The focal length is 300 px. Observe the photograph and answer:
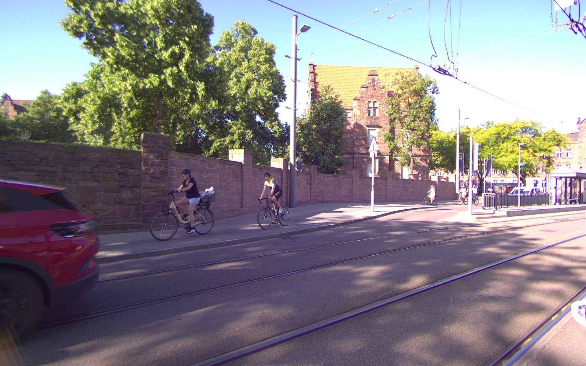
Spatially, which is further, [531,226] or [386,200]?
[386,200]

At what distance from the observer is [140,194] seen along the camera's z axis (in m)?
8.69

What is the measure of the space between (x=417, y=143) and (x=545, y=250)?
32.8m

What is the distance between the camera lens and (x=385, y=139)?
4356cm

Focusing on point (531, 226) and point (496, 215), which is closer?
point (531, 226)

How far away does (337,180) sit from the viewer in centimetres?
2327

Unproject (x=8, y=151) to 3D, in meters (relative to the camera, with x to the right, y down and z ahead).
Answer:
(-6.89, -0.78, 7.21)

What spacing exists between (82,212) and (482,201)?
20729 mm

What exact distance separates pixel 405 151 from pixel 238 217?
3828 centimetres

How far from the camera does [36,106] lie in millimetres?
57574

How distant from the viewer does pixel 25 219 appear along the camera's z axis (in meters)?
2.96

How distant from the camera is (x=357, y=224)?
11.7m

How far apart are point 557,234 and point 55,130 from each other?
77.6m

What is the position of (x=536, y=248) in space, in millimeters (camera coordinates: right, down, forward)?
(6108, 1533, 7619)

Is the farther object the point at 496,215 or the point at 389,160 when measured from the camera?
the point at 389,160

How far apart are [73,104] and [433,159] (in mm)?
63285

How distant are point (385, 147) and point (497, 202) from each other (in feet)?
77.5

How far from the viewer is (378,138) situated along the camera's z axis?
143ft

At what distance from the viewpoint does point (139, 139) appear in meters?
8.75

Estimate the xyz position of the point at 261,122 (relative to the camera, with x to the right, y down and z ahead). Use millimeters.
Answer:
(-3675, -6557, 32644)

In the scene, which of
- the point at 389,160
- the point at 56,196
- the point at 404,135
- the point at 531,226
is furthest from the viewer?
the point at 389,160

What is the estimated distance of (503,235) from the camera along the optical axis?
374 inches

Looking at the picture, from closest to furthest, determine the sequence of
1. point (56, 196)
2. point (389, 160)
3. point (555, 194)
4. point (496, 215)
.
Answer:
1. point (56, 196)
2. point (496, 215)
3. point (555, 194)
4. point (389, 160)
